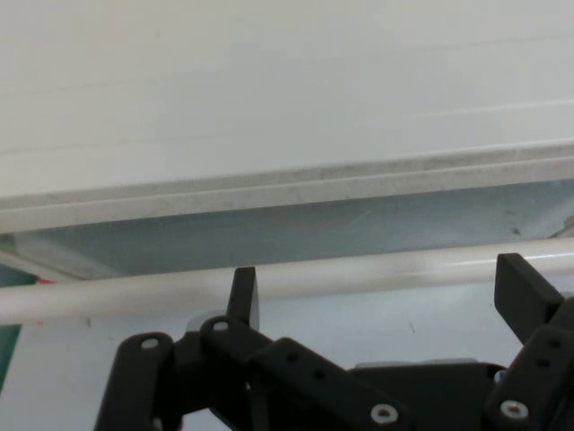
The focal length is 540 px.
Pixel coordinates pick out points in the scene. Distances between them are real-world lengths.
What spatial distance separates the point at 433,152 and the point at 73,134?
0.560ft

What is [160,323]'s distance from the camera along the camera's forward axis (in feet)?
1.808

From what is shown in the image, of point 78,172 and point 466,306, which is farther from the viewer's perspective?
point 466,306

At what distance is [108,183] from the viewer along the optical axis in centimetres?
25.5

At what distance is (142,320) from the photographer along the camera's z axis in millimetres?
555

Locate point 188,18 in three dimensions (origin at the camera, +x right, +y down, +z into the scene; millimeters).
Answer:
(-51, -101, 281)

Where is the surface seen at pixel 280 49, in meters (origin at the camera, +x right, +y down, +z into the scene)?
(-0.004, -0.083, 0.274)

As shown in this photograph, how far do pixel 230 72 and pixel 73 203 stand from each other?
0.099m

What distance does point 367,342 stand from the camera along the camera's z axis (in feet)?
1.753

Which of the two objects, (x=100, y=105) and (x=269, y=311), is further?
(x=269, y=311)

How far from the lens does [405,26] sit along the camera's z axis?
27.3 cm

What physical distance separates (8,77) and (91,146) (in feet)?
0.198

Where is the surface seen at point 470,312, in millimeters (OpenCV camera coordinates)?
(179, 95, 536)

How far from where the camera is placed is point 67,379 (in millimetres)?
543

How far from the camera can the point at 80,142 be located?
0.261 meters

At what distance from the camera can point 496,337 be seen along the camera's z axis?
0.528 meters

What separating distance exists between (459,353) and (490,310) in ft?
0.172

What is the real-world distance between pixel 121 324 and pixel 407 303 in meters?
0.290

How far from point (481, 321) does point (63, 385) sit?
41.6 cm

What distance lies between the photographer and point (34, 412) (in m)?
0.535

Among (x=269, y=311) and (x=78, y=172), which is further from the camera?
(x=269, y=311)
